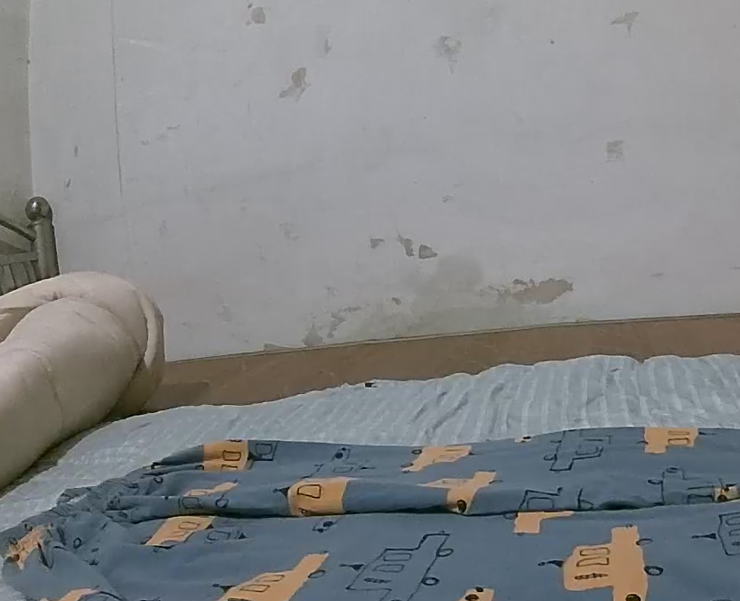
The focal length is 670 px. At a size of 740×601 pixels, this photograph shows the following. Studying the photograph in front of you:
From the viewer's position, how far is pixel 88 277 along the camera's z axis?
1.149 meters

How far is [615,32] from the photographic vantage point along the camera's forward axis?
144.9 cm

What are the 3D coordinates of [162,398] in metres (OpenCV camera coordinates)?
(-0.439, 0.188, 1.374)

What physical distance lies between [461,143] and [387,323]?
481 millimetres

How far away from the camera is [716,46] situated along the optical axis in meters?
1.373

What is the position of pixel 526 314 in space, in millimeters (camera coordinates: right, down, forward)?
(369, 31, 1590)

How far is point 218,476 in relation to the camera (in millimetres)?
576

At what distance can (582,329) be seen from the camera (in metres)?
1.410

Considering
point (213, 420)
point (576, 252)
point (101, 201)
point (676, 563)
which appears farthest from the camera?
point (101, 201)

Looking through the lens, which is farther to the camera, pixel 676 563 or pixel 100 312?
pixel 100 312

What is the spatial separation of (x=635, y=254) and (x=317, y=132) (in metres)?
0.834

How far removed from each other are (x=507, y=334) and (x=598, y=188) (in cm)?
40.8

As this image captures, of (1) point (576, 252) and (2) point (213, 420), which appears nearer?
(2) point (213, 420)

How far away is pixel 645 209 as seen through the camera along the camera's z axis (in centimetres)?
147.4

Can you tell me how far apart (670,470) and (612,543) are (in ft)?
0.390

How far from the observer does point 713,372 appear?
2.094 ft

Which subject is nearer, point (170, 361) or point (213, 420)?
point (213, 420)

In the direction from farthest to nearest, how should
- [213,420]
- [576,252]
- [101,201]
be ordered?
[101,201]
[576,252]
[213,420]

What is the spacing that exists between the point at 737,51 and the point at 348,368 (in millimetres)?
1150

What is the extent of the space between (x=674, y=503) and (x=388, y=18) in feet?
4.957

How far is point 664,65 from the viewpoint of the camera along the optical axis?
142.0 centimetres

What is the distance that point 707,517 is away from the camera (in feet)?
1.073

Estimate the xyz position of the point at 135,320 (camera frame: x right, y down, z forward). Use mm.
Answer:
(-408, 20, 1136)
